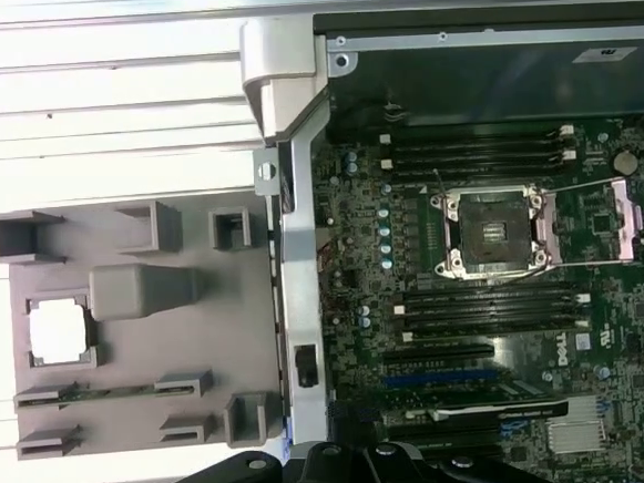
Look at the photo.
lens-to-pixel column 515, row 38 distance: 21.7 cm
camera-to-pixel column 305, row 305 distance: 20.5 cm
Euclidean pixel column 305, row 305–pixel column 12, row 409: 31.7 cm
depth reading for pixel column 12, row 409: 36.2 cm
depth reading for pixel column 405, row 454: 11.0 cm
